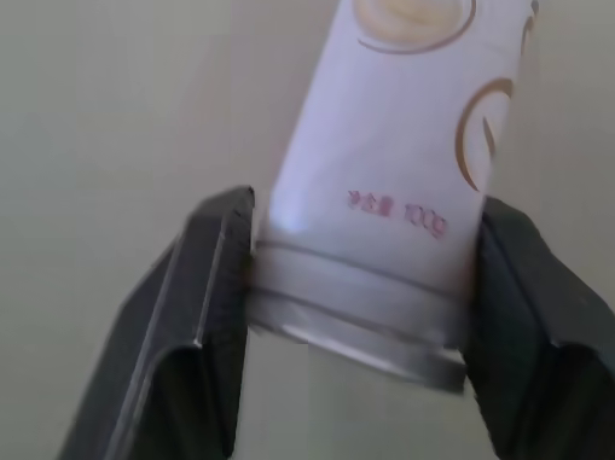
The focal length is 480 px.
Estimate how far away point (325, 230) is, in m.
0.077
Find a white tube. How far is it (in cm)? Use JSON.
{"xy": [363, 273], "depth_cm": 7.3}
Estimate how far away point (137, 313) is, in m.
0.064
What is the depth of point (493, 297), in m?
0.071
